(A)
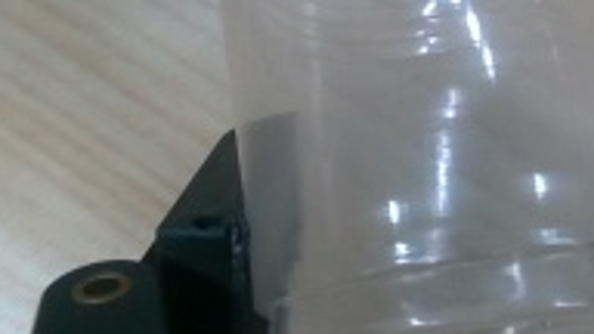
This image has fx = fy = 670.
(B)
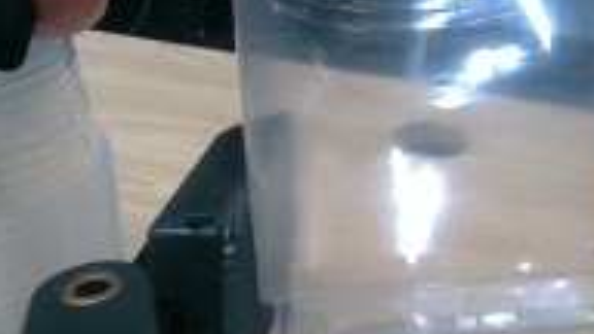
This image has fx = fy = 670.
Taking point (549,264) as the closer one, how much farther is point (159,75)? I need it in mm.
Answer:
Around 430 millimetres deeper.
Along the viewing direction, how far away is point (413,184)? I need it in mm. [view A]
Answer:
Estimated at 66 millimetres.
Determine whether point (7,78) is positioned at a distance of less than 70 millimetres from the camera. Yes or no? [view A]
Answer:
No.
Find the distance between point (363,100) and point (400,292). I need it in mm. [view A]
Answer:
Just about 20 millimetres.
